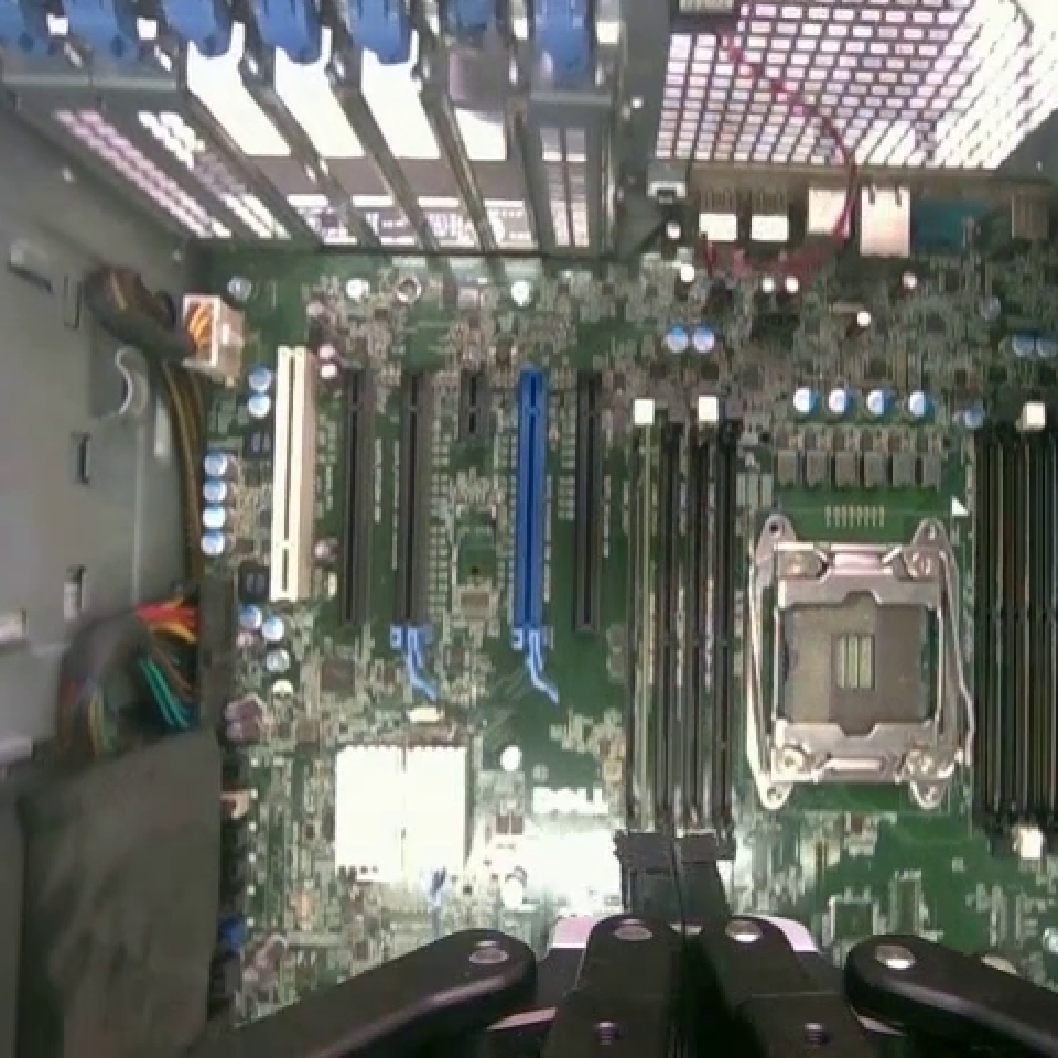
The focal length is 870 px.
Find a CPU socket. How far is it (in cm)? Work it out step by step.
Position in the image: (856, 673)
Edge pixels: (859, 545), (859, 781)
Span in the image = 781 - 545 = 236 px
Actual span: about 8.3 cm
Distance = focal length * actual span / span in the image = 870 * 8.3 / 236 = 30.6 cm
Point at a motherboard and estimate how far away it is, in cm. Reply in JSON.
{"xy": [713, 552], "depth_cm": 31.0}
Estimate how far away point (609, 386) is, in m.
0.312
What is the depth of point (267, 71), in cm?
20.2
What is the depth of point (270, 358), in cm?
30.9
